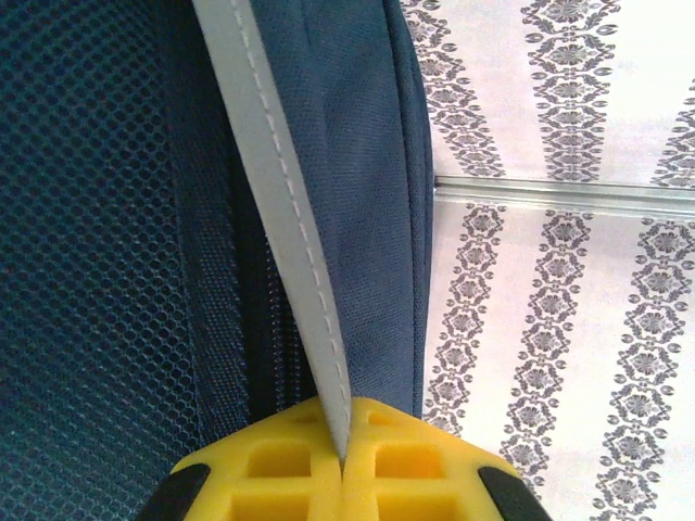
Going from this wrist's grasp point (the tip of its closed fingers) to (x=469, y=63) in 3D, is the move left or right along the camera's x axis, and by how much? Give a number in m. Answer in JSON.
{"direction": "right", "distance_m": 0.131}

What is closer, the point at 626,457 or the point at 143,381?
the point at 143,381

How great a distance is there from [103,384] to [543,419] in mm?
709

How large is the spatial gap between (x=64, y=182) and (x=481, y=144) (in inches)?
24.15

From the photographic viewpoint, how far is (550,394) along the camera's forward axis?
656 millimetres

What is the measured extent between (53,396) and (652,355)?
73.1 centimetres

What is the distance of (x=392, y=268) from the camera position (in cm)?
11.8

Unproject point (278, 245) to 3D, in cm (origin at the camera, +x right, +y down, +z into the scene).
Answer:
(-0.9, -0.3, 6.4)

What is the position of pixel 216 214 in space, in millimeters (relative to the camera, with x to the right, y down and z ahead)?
(-25, -10, 86)

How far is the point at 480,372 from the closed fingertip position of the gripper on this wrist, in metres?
0.68

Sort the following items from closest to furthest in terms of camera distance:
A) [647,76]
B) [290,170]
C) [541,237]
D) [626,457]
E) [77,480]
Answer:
1. [290,170]
2. [77,480]
3. [647,76]
4. [626,457]
5. [541,237]

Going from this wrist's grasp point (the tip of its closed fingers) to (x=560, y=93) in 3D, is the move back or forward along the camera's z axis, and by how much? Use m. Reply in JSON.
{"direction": "forward", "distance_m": 0.354}

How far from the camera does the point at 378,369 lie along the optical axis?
11.5 cm

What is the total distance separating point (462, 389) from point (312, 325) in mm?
716

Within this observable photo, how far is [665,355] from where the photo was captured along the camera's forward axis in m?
0.60

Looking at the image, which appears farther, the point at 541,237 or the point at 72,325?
the point at 541,237

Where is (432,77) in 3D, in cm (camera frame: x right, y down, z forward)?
(10.3, -20.7, 47.2)

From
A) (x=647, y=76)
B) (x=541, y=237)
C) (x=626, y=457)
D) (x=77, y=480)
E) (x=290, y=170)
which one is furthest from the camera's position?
(x=541, y=237)

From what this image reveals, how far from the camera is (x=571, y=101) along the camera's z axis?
0.46m

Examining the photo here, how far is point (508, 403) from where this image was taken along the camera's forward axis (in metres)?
0.68

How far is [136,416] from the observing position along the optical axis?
0.09 m

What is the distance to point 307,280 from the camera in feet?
0.21

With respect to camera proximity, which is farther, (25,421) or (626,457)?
(626,457)

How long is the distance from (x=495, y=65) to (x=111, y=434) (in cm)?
46.0

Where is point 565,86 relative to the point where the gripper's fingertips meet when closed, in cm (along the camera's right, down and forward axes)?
(23.0, -21.6, 34.0)

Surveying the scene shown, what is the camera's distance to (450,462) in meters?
0.07
